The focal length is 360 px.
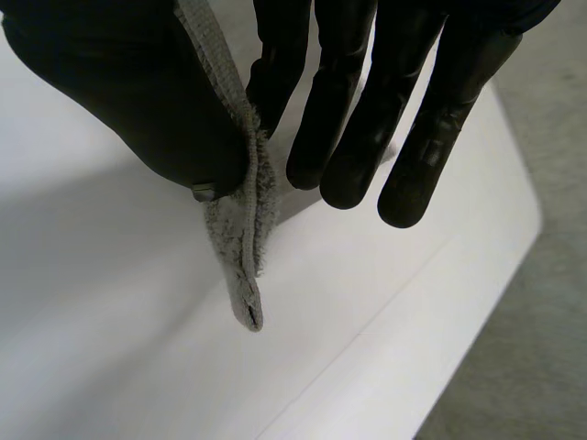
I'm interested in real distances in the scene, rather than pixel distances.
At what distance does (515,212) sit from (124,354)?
2.030 feet

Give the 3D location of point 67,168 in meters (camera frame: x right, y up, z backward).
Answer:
(-0.137, 0.030, -0.221)

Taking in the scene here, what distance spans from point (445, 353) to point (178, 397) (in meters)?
0.31

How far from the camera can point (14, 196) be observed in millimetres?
202

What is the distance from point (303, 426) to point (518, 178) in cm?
58.7

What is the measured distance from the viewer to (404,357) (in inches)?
14.56

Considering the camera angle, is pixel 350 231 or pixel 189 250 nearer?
pixel 189 250

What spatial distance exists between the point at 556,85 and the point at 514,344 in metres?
0.58

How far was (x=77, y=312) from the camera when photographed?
0.693 feet

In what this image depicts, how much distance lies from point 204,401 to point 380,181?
0.904 feet

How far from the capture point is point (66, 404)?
20.1 cm

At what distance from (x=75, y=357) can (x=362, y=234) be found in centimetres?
26.2

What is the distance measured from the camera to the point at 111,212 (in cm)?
23.0

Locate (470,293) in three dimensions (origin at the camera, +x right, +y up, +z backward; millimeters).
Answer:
(233, -100, -467)

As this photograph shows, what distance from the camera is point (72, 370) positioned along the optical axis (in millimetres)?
205

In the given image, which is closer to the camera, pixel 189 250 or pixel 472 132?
pixel 189 250

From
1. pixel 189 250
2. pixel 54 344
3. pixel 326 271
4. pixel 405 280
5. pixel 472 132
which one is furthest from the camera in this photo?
pixel 472 132

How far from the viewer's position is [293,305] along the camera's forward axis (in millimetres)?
303

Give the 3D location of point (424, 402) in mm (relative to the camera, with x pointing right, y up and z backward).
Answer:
(141, -196, -378)

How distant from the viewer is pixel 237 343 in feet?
0.88

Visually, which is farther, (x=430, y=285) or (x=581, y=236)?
(x=581, y=236)

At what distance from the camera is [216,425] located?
247 millimetres

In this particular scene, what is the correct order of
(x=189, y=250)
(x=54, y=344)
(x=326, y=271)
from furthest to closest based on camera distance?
(x=326, y=271) → (x=189, y=250) → (x=54, y=344)
